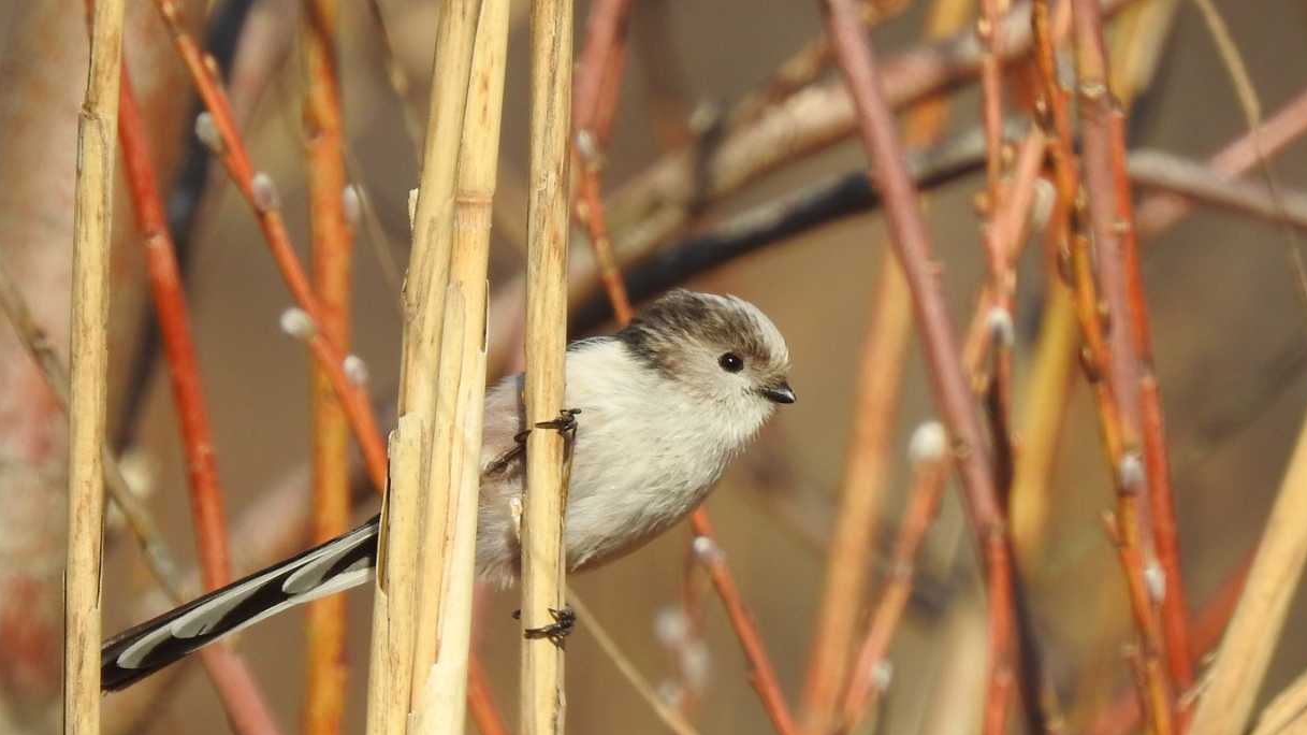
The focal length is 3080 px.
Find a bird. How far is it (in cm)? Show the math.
Location: (615, 466)
Edge pixels: (101, 685), (787, 355)
Size in pixels = √((787 − 101)² + (685 − 355)²) = 761 px
Actual size ≈ 13.5 cm
Depth = focal length × actual size / size in pixels = 3080 × 13.5 / 761 = 54.6 cm
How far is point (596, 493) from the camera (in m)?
0.539
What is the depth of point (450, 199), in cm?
36.2
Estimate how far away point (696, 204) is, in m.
0.541
